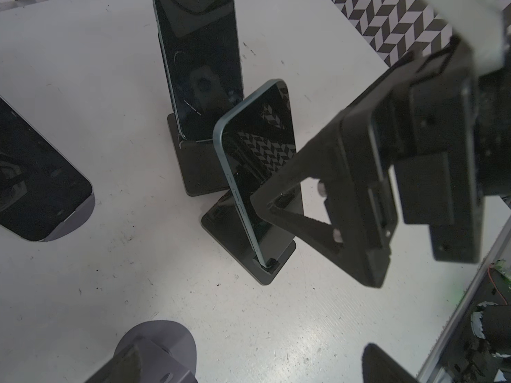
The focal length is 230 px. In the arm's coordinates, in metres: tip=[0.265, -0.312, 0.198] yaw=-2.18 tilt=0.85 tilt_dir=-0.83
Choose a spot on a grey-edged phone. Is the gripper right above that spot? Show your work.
Grey-edged phone: pixel (23, 179)
Where the gripper would land: (205, 325)
Error right in the picture ~ -0.166 m
Error up in the picture ~ 0.114 m
Picture right, in the arm's axes = (cos(yaw), sin(yaw)) = (cos(-2.18), sin(-2.18)) = (-0.572, -0.820)
Picture up, in the arm's axes = (-sin(yaw), cos(yaw)) = (0.820, -0.572)
Move = error right * picture right + error up * picture up = -0.166 * (-0.572, -0.820) + 0.114 * (0.820, -0.572) = (0.188, 0.071) m
New position = tip + move = (0.265, -0.312) + (0.188, 0.071) = (0.453, -0.241) m
Length of the move = sqrt(0.188**2 + 0.071**2) = 0.201 m
Lined up (within 0.02 m)? 0.201 >= 0.02, so no
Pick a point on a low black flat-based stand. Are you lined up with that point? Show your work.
Low black flat-based stand: pixel (220, 221)
Where the gripper would land: (205, 325)
Error right in the picture ~ 0.014 m
Error up in the picture ~ 0.115 m
Picture right, in the arm's axes = (cos(yaw), sin(yaw)) = (cos(-2.18), sin(-2.18)) = (-0.572, -0.820)
Picture up, in the arm's axes = (-sin(yaw), cos(yaw)) = (0.820, -0.572)
Move = error right * picture right + error up * picture up = 0.014 * (-0.572, -0.820) + 0.115 * (0.820, -0.572) = (0.086, -0.077) m
New position = tip + move = (0.265, -0.312) + (0.086, -0.077) = (0.351, -0.389) m
Length of the move = sqrt(0.086**2 + (-0.077)**2) = 0.115 m
Lined up (within 0.02 m)? 0.115 >= 0.02, so no
